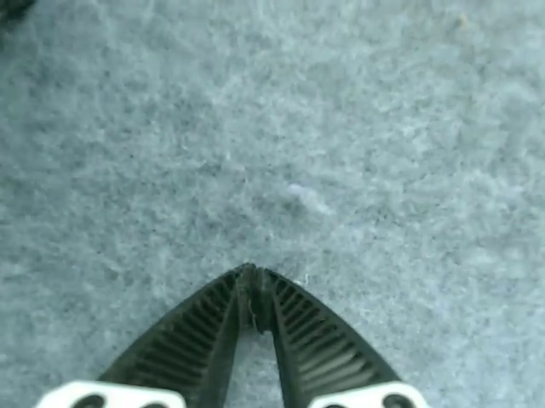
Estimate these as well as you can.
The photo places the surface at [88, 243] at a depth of 0.115 m.
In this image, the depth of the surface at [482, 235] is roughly 0.125 m.
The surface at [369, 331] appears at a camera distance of 0.123 m.
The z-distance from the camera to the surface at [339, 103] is 0.120 m.
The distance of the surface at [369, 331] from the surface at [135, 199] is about 0.083 m.
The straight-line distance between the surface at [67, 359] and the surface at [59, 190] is 0.051 m.
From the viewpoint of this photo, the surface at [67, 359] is 0.116 m away.
